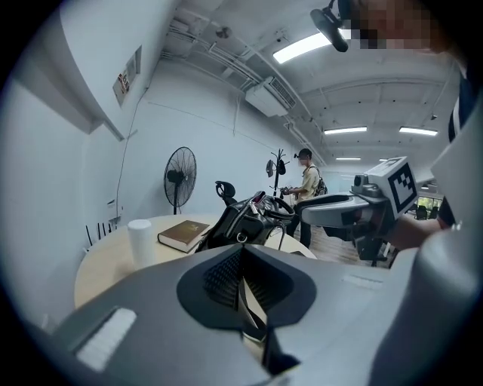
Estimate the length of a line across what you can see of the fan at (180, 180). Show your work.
Actual size ≈ 42.0 cm
Edges: (163, 179), (195, 182)
Apparent size = √((195 - 163)² + (182 - 179)²) = 32 px
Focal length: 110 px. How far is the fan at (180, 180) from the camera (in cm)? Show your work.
Depth = focal length · actual size / apparent size = 110 · 42.0 / 32 = 144.4 cm
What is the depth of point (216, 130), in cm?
192.4
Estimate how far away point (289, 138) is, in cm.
352.9
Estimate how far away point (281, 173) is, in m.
1.971
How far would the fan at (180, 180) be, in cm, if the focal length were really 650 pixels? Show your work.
Depth = focal length · actual size / apparent size = 650 · 42.0 / 32 = 853.1 cm
